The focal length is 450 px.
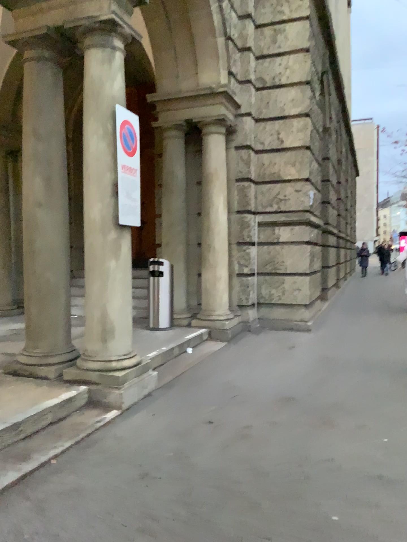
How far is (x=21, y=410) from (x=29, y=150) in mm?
2269

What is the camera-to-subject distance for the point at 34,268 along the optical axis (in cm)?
416

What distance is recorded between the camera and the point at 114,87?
3893mm

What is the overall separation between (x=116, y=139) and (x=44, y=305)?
164cm

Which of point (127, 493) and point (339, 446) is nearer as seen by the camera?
point (127, 493)

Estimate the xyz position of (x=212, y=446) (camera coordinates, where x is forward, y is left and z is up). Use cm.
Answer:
(306, -6, -123)

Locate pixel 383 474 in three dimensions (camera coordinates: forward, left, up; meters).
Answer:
(2.70, -1.08, -1.26)

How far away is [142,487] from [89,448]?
2.00 feet

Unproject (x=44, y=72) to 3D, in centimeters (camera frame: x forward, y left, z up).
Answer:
(411, 144, 176)

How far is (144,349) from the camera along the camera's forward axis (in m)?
4.33

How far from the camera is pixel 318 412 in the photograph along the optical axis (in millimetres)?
3664

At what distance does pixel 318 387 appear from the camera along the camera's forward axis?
4.26 meters

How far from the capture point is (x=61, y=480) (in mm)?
2596

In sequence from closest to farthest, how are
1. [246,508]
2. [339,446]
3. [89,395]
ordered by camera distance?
[246,508] < [339,446] < [89,395]

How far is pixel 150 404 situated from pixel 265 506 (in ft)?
5.45

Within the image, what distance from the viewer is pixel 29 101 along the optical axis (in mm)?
4047

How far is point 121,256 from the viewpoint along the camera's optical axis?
3.91m

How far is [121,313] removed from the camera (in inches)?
155

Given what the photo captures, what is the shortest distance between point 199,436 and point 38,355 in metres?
1.79

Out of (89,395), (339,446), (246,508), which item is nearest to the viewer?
(246,508)

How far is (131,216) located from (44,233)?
0.87m
